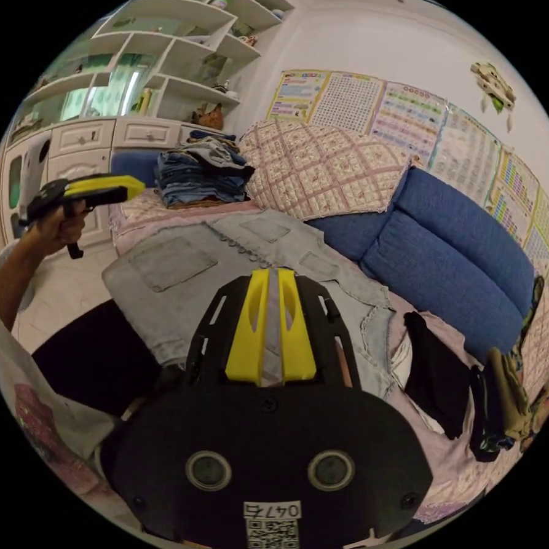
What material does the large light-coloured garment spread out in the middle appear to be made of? It appears to be made of denim.
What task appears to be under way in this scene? Someone appears to be folding and stacking clothes using hand-held grippers.
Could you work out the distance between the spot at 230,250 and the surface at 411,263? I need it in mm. I'd say 1227 millimeters.
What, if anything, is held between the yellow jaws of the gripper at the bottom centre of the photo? Nothing appears to be held between the yellow jaws.
